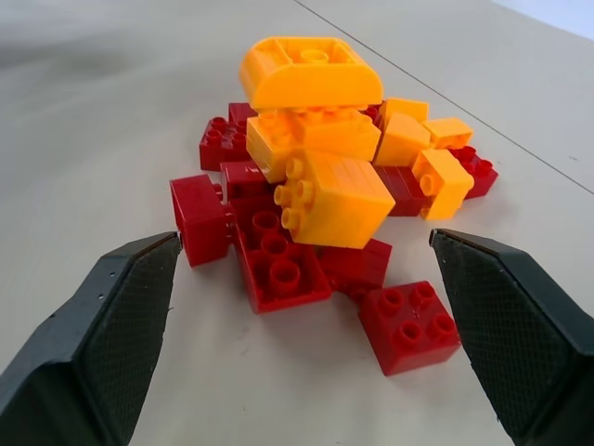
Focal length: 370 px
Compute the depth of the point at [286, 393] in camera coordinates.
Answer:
about 141 mm
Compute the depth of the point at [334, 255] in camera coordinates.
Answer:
about 164 mm
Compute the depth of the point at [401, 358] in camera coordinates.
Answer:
about 137 mm
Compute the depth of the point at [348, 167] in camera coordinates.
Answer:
about 150 mm
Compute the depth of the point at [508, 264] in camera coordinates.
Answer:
about 73 mm
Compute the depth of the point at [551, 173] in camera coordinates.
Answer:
about 257 mm
